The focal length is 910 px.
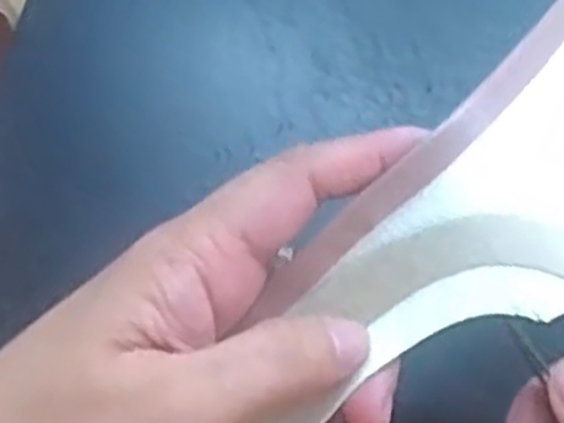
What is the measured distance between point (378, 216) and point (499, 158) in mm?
38

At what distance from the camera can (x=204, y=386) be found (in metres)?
0.205

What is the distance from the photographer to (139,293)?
0.216 m

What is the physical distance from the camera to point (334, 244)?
0.234m

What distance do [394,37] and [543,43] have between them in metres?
0.105

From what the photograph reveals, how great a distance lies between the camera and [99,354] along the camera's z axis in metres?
0.209

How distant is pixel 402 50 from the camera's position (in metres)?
0.347

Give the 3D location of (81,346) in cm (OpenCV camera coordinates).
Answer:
(-4.6, 3.1, 21.3)

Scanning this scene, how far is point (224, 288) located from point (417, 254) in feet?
0.165

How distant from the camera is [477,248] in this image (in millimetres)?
233

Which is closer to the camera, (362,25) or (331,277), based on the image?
(331,277)

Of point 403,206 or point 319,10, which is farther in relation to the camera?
point 319,10

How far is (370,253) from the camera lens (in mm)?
234

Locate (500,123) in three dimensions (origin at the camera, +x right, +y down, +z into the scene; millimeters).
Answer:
(60, -24, 246)

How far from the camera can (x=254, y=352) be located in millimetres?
210

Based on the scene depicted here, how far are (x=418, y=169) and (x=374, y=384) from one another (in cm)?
5.6

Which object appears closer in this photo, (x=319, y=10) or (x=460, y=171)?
(x=460, y=171)

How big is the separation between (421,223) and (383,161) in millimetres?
19

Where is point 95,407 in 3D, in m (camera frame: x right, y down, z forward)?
(-0.041, 0.044, 0.206)

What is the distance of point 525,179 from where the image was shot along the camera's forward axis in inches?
9.55
